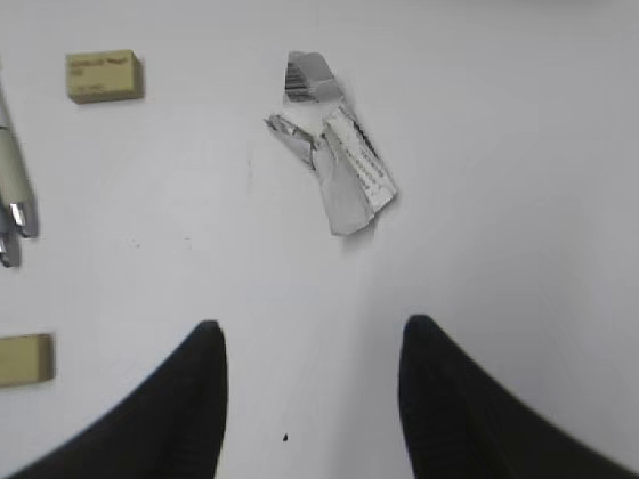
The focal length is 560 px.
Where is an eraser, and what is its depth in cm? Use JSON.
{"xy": [107, 74], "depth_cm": 26.0}
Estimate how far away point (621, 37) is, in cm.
28.2
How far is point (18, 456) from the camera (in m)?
0.246
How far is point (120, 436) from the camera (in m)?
0.076
